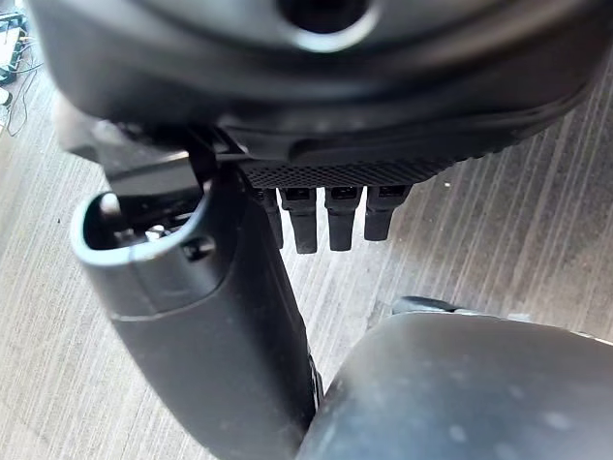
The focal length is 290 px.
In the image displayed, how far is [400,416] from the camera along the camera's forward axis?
6.5 centimetres

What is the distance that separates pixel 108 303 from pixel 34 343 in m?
1.27

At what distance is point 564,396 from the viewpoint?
0.209 ft

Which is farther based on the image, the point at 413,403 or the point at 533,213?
the point at 533,213

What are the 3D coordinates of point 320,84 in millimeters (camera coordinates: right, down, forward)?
(2, -23, 48)

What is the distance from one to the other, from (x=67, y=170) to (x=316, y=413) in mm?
1233

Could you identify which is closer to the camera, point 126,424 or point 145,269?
point 145,269

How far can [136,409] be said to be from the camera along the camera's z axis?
2.492 feet

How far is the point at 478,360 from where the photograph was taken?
0.252ft

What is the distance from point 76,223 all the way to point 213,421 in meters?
0.06

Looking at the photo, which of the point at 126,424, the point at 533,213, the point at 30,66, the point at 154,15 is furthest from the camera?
the point at 30,66

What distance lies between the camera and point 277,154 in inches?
2.40

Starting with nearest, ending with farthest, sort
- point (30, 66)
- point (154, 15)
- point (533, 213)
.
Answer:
1. point (154, 15)
2. point (533, 213)
3. point (30, 66)

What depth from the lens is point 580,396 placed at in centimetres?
6.3

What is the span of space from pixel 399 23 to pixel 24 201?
1.44 m

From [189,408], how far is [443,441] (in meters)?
0.06

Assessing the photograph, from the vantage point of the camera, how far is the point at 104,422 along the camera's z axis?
0.79 metres

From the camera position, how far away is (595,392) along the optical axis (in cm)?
6.4

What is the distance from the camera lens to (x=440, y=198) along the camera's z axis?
58.4 cm

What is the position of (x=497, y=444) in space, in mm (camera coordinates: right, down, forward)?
(37, 42, 56)

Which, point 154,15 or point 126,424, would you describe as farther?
point 126,424

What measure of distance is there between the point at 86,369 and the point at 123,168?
1.08 meters

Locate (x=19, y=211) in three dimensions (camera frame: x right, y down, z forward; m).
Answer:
(-1.031, -0.066, 1.054)
